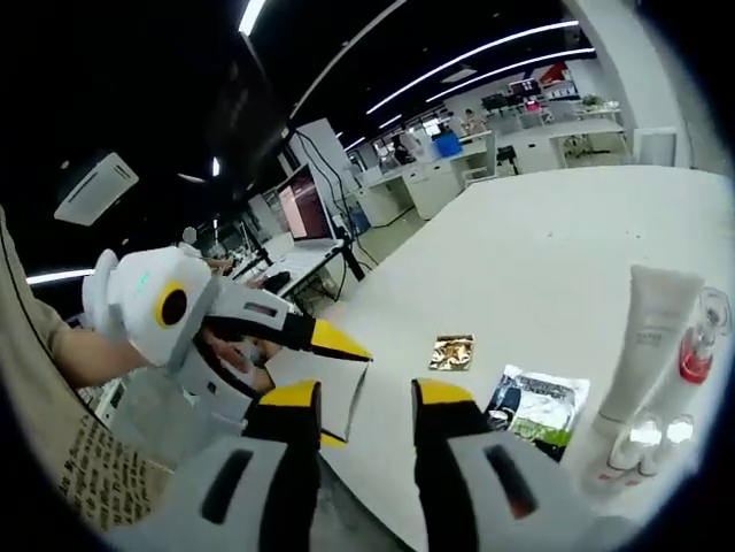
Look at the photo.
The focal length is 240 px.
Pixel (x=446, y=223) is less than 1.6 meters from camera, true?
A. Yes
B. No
A
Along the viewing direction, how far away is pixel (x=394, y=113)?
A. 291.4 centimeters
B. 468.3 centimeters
B
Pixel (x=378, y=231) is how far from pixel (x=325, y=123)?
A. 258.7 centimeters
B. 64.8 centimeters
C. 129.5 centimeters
A
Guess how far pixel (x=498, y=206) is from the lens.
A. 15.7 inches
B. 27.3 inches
B
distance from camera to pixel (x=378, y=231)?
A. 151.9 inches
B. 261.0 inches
A
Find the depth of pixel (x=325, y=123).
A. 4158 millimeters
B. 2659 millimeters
A
